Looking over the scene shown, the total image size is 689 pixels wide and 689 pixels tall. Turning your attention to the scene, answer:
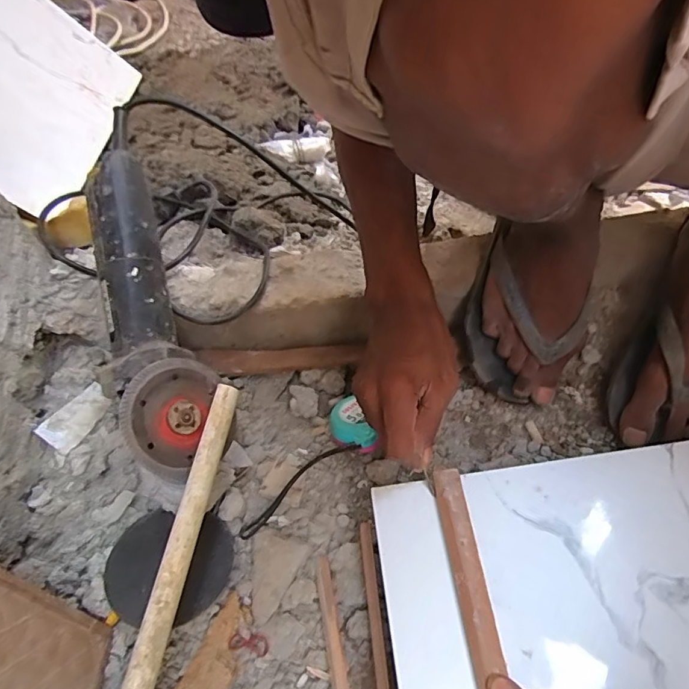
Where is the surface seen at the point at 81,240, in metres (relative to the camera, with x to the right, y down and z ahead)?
(-0.298, -0.115, 0.582)

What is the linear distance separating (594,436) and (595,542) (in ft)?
0.528

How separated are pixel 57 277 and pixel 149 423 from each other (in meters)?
0.207

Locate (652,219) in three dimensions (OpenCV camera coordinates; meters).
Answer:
(0.343, -0.136, 0.524)

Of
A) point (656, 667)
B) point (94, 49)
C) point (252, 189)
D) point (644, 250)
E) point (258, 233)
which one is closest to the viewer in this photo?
point (656, 667)

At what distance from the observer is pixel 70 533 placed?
0.422 metres

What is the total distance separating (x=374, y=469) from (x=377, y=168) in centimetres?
27.5

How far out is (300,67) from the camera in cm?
20.5

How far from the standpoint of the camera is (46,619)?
335mm

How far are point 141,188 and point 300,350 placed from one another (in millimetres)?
212

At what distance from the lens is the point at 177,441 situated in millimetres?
415

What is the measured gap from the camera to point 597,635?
29.8 centimetres

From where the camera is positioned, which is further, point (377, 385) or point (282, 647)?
point (282, 647)

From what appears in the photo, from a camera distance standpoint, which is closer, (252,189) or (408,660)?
(408,660)

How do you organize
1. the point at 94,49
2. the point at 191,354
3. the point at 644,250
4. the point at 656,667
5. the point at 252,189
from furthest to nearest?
the point at 94,49, the point at 252,189, the point at 644,250, the point at 191,354, the point at 656,667

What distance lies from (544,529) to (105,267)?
1.404ft

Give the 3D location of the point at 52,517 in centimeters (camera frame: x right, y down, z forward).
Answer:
(-24.9, 15.0, 41.9)

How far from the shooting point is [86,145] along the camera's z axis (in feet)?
2.418

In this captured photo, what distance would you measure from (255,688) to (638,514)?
0.333 metres

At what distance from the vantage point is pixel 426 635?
311 mm

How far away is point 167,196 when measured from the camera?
0.629 m

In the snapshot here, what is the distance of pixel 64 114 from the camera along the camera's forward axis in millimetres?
737

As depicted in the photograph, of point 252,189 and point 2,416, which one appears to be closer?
point 2,416
